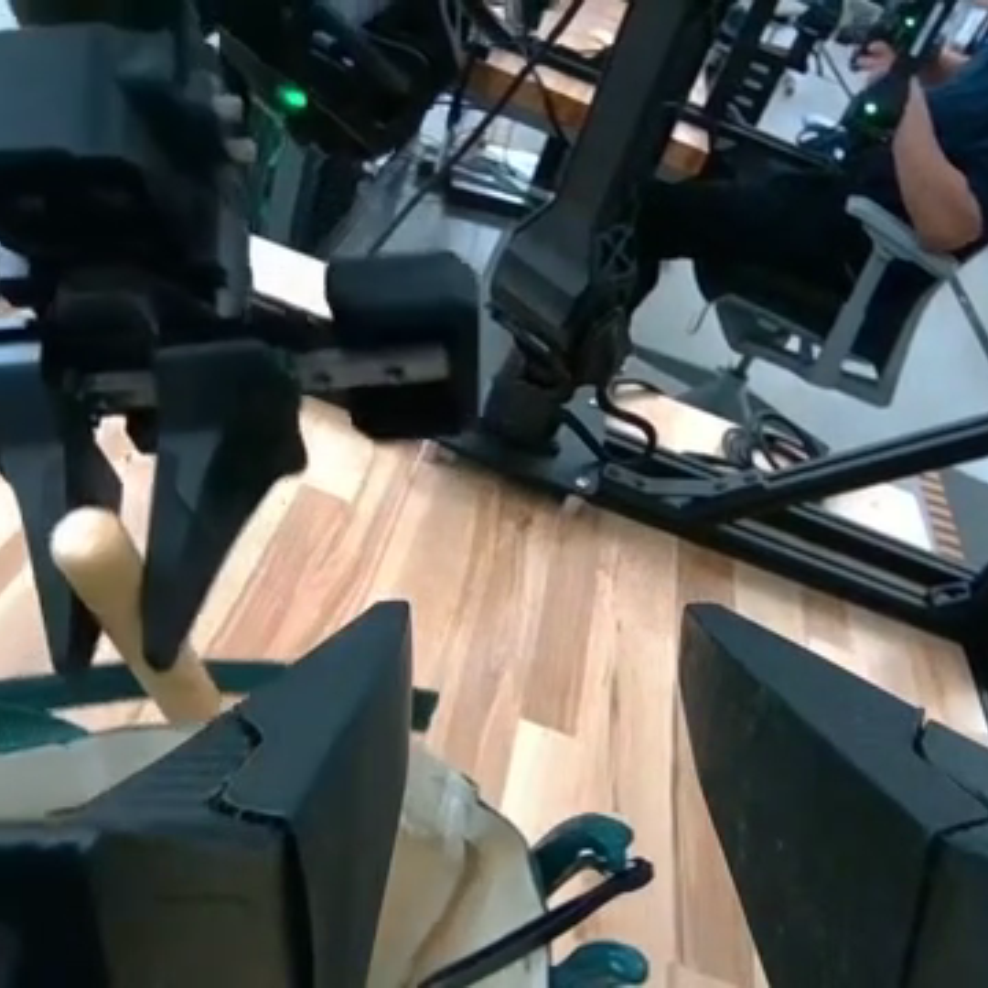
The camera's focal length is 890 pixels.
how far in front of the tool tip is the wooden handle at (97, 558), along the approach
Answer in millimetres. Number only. 83
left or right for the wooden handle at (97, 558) left
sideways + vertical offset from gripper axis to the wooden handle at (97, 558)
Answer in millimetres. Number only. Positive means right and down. -92, 23
